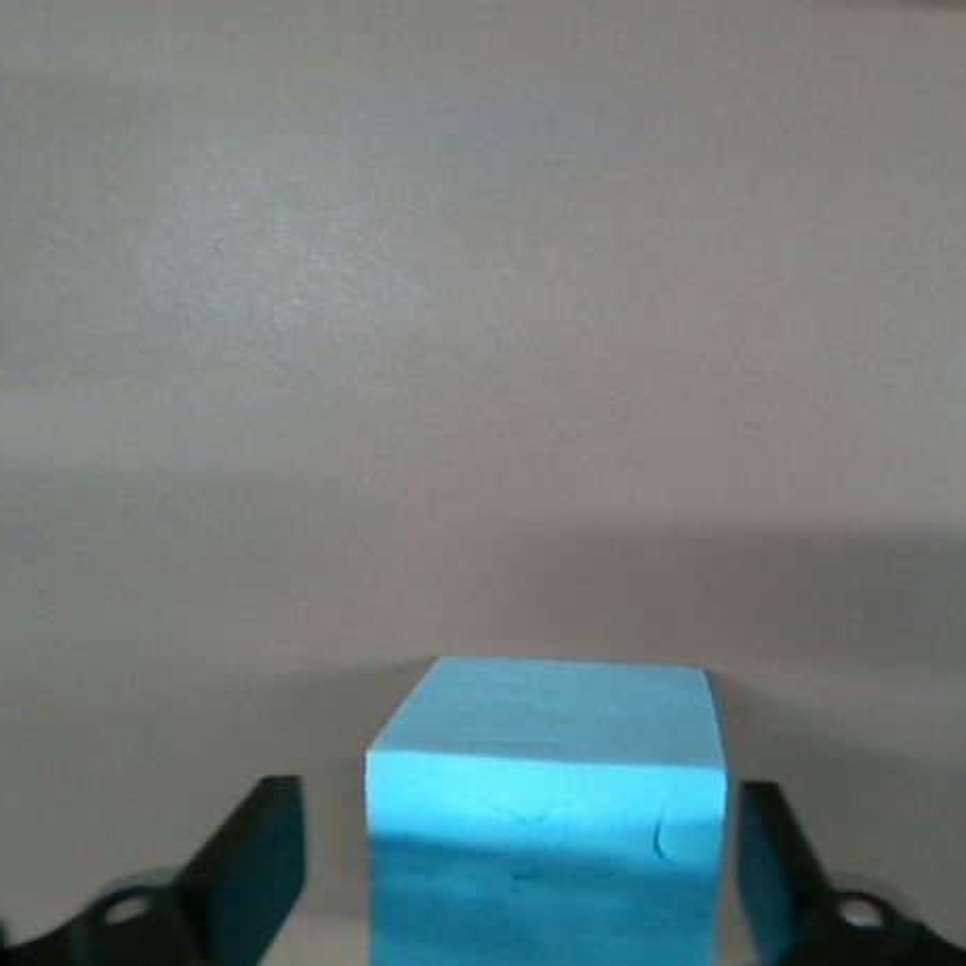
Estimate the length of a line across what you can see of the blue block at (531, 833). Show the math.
Physical size ≈ 5.9 cm
Edge pixels: (369, 833), (720, 833)
Size in the image = 720 - 369 = 351 px
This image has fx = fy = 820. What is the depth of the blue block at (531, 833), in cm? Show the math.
Distance from the camera = focal length × physical size / size in the image = 820 × 5.9 / 351 = 13.8 cm
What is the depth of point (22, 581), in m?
0.199
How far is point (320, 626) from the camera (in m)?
0.196
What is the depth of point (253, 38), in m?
0.182
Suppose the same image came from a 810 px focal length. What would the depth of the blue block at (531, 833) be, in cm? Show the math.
Distance from the camera = focal length × physical size / size in the image = 810 × 5.9 / 351 = 13.6 cm
